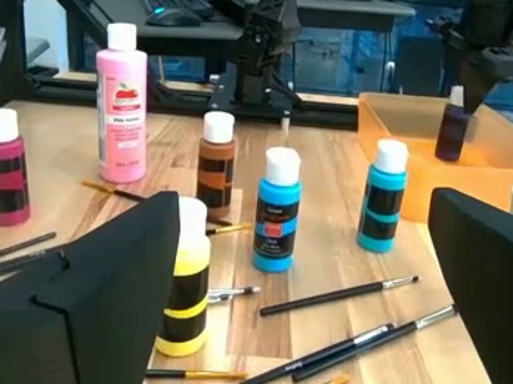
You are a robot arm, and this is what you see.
the small paint bottle at pixel [280, 185] from gripper fingertips - 0.255 meters.
hand-cam up/down offset from the gripper axis to the yellow bottle at pixel [181, 337] - Down: 0.174 meters.
left or right from the jaws to the tall pink bottle at pixel [121, 59] - Left.
the yellow bottle at pixel [181, 337] left/right of gripper - Left.
